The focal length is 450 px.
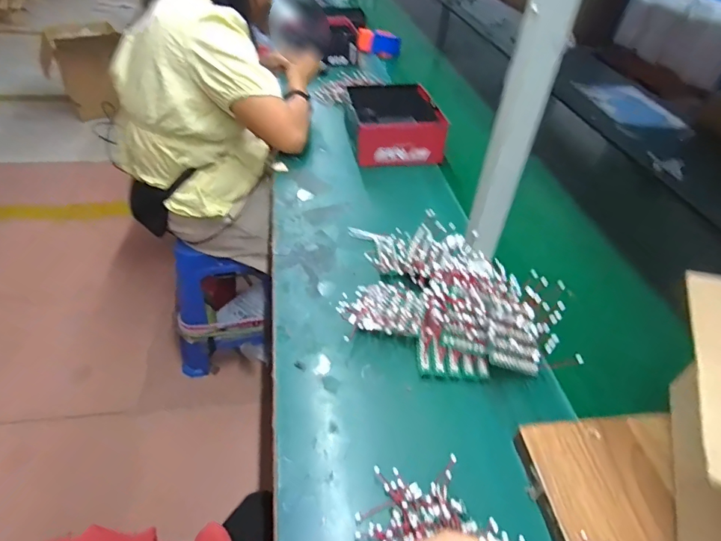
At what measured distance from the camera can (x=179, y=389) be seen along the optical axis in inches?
56.89

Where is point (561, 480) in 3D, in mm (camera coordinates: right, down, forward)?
(196, 205, 439)

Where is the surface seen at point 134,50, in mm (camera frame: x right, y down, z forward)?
(-471, -459, 939)

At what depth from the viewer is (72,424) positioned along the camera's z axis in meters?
1.403

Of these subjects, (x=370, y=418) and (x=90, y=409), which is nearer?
(x=370, y=418)

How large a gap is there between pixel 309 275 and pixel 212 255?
0.570 meters

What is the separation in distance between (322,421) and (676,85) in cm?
176.1

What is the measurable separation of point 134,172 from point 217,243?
26.0 cm

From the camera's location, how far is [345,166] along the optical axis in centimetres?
94.8

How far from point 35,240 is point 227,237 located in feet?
3.460

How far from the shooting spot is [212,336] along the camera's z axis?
4.400 ft

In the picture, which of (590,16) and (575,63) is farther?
(590,16)

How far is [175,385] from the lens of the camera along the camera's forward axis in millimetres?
1444

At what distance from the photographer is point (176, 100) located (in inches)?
36.34

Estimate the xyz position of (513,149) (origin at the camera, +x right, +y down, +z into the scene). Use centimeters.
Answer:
(20.5, -16.3, 60.4)

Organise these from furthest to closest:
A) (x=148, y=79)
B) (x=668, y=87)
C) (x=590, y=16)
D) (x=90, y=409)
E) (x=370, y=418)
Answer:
(x=590, y=16), (x=668, y=87), (x=90, y=409), (x=148, y=79), (x=370, y=418)

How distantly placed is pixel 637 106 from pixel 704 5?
1033 mm

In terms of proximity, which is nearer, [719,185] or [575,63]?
[719,185]

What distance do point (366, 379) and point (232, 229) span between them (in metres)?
0.679

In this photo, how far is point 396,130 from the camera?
92.2 cm

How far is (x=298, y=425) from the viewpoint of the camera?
512 mm

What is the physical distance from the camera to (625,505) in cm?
42.8

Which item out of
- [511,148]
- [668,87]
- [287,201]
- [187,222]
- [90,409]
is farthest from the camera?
[668,87]
